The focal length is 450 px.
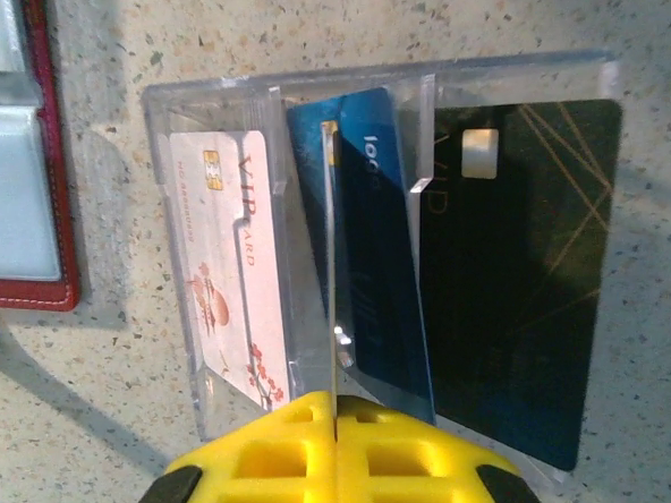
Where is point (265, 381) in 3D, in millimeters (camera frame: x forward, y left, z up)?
(133, 21, -39)

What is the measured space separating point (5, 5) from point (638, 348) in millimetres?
245

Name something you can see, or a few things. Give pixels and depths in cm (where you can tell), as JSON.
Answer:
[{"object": "clear plastic box", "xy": [228, 83]}, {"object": "black card", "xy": [523, 270], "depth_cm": 10.0}, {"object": "thin credit card", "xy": [332, 258]}, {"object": "white card", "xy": [230, 270], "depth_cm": 13.2}, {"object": "blue card", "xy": [378, 247], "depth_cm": 9.9}]

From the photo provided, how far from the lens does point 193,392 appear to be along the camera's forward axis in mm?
183

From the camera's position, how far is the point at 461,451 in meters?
0.066

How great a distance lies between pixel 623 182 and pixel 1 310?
0.783ft

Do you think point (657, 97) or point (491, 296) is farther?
point (657, 97)

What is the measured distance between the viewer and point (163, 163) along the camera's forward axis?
0.504 feet

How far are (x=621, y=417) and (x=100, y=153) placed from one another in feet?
0.731

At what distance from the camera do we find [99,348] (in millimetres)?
179

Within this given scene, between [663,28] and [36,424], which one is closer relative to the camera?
[663,28]

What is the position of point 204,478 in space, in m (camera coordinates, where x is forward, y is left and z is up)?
(0.059, 0.018, -0.031)

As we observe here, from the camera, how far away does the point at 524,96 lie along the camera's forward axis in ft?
0.466

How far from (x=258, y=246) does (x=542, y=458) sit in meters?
0.089

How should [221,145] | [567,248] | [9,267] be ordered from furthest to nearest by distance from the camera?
[9,267], [221,145], [567,248]

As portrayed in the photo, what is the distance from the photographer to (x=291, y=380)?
0.123 metres

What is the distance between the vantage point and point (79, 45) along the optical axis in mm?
144

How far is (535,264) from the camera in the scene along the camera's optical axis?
0.098 metres
